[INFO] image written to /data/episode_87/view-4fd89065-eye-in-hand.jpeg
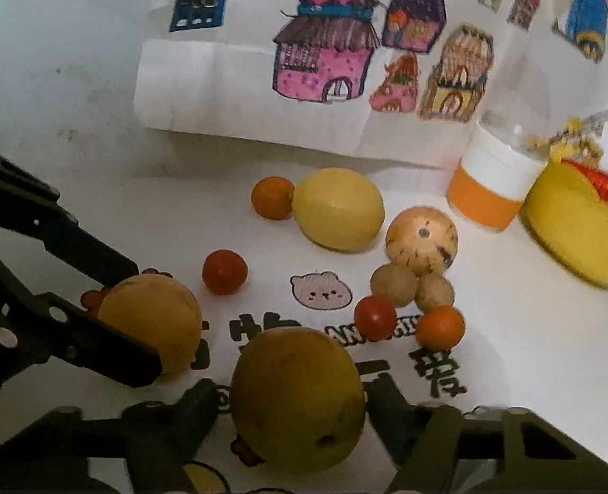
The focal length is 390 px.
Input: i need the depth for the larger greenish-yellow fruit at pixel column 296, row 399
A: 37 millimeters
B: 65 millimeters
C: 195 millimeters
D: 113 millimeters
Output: D: 113 millimeters
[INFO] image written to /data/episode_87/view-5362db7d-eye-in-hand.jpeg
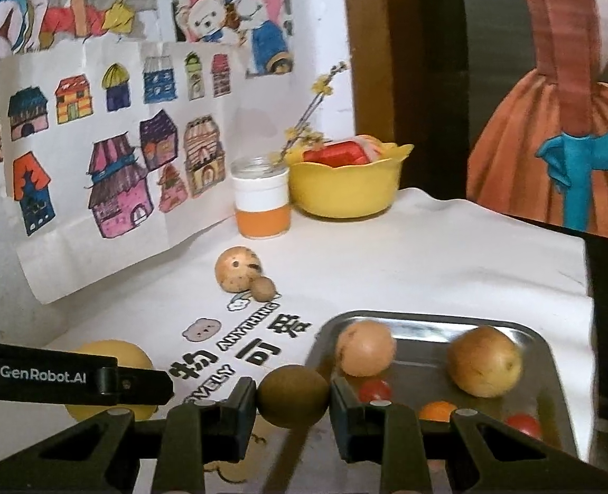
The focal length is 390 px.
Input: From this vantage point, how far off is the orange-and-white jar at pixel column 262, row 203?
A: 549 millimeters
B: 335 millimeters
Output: A: 549 millimeters
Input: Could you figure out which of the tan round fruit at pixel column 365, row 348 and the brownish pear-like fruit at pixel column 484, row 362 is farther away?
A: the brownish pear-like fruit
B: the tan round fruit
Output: B: the tan round fruit
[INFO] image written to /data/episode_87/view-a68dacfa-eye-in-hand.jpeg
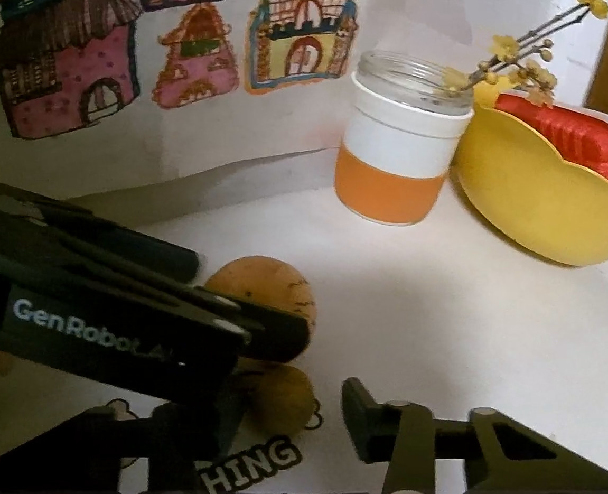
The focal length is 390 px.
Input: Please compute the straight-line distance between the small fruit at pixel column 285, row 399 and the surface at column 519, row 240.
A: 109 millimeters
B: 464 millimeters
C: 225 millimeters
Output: C: 225 millimeters
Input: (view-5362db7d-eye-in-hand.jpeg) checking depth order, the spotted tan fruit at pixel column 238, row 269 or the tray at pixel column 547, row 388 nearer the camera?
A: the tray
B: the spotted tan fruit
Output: A: the tray
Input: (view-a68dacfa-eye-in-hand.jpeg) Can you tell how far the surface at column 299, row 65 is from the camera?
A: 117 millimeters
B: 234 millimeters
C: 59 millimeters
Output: B: 234 millimeters
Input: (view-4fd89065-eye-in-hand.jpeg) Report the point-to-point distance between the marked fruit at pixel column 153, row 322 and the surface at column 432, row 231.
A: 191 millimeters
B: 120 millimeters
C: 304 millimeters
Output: A: 191 millimeters
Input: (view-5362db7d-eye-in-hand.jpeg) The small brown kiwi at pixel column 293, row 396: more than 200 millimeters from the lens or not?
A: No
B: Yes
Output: A: No
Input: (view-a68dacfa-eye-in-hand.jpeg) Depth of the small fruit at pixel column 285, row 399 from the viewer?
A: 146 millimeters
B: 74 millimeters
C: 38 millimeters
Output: A: 146 millimeters
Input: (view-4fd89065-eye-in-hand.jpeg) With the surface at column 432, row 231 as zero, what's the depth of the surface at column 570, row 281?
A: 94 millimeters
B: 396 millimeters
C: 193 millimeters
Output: A: 94 millimeters
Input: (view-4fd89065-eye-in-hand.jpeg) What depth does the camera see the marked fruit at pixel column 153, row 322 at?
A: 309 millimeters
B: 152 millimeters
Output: B: 152 millimeters
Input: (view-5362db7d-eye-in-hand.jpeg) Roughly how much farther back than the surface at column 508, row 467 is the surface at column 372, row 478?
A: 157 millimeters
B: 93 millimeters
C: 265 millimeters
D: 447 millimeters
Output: A: 157 millimeters
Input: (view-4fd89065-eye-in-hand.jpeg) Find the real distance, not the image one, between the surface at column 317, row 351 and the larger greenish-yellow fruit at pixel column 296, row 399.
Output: 18 millimeters.
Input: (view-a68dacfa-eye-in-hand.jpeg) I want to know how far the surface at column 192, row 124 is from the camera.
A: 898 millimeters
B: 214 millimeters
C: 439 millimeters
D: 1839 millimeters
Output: B: 214 millimeters
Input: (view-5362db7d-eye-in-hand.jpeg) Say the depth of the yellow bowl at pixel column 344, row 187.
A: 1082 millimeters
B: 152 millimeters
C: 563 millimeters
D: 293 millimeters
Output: C: 563 millimeters
